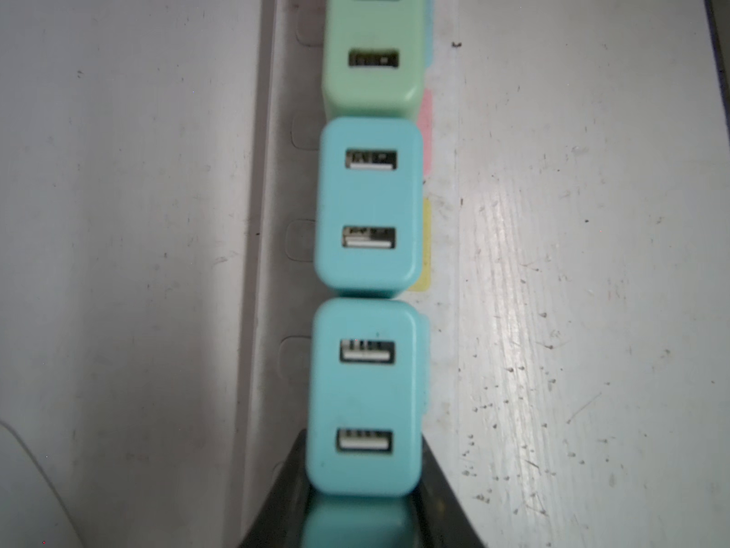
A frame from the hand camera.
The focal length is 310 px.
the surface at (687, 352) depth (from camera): 144 mm
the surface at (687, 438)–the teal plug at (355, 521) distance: 167 mm
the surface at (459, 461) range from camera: 139 mm
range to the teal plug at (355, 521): 63 mm
